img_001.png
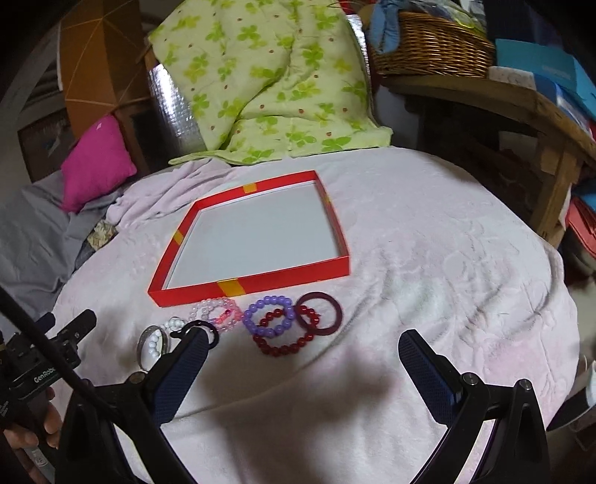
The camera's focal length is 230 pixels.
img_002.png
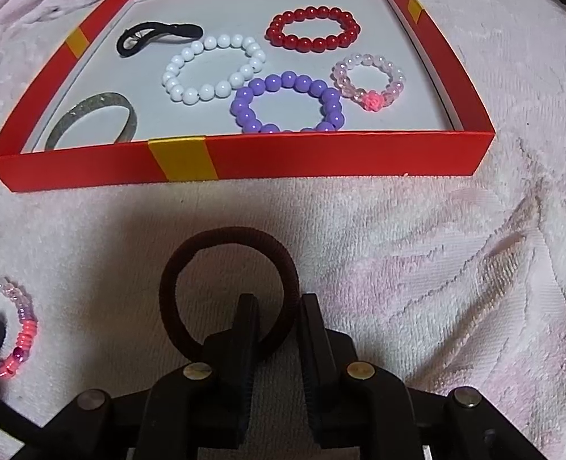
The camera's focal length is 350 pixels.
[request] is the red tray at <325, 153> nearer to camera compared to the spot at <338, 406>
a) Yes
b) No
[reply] b
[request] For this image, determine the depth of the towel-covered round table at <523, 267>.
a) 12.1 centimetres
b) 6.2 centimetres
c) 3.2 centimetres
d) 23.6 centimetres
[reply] a
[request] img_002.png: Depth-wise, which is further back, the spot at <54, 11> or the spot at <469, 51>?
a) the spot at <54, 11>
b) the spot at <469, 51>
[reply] a
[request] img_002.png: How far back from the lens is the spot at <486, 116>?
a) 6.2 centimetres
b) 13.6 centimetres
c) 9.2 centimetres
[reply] b
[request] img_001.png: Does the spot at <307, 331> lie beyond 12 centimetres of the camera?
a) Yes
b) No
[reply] a
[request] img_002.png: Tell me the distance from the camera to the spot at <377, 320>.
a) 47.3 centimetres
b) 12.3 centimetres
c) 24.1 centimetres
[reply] b
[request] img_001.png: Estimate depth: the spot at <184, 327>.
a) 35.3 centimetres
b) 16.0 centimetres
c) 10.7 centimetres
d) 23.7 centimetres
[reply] d
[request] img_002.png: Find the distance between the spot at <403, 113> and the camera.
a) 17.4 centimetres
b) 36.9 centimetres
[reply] a
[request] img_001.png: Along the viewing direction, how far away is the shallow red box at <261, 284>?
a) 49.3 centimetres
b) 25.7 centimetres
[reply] b
